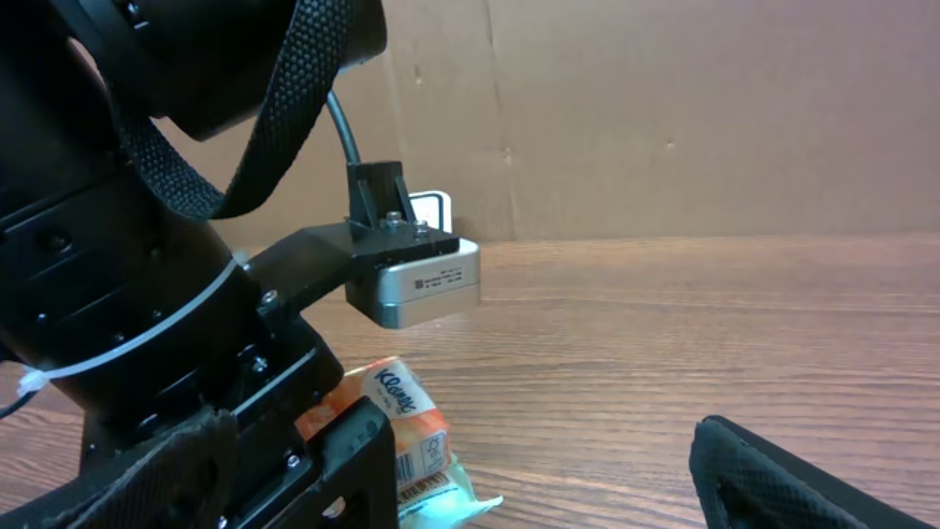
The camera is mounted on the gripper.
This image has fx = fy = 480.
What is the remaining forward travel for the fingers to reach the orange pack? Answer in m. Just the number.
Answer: 0.088
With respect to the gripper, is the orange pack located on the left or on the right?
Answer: left
